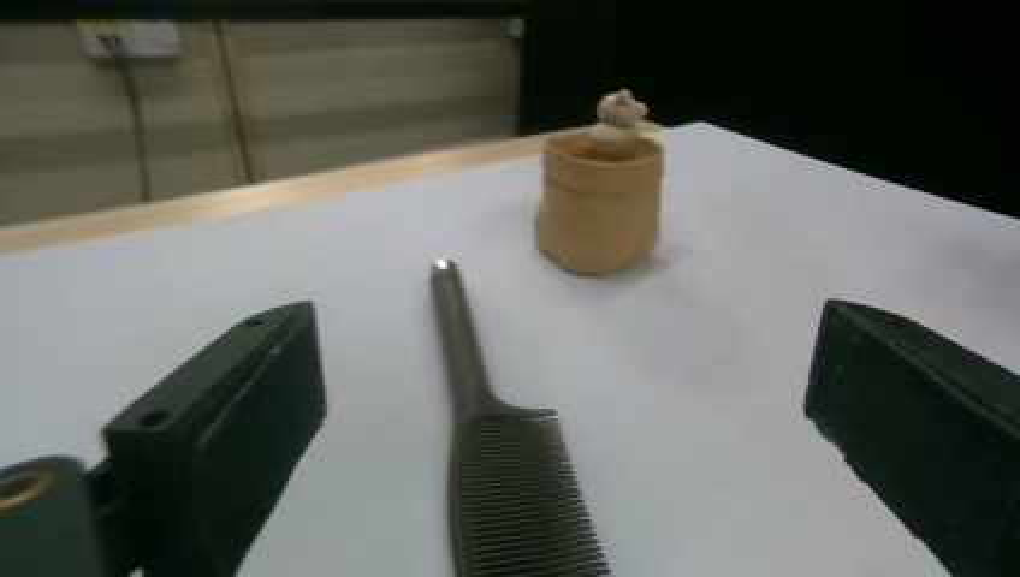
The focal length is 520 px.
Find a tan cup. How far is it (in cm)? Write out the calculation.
Location: (597, 222)
Edges: (543, 200), (658, 208)
Size in the image = √((658 − 543)² + (208 − 200)²) = 115 px
Actual size ≈ 7.5 cm
Distance = focal length × actual size / size in the image = 520 × 7.5 / 115 = 33.9 cm
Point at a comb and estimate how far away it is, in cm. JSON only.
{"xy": [523, 532], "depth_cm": 18.6}
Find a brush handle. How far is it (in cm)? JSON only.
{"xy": [477, 402], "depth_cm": 22.6}
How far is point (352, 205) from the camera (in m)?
0.405
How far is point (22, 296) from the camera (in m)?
0.284
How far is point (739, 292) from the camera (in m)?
0.340
